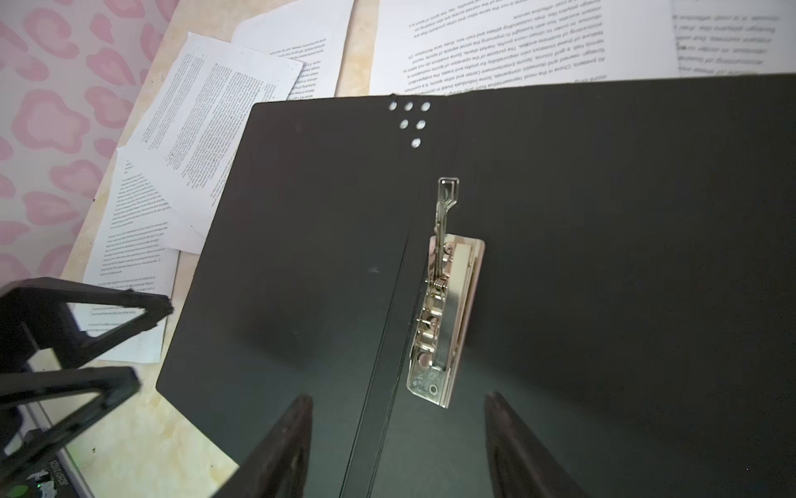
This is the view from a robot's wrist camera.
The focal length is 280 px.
**Question:** Which of the two gets the larger horizontal pixel coordinate, the metal clip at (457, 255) or the black folder?
**Answer:** the black folder

**Question:** From the camera's viewpoint, on which side of the black folder is the metal clip located: right or left?
**Answer:** left

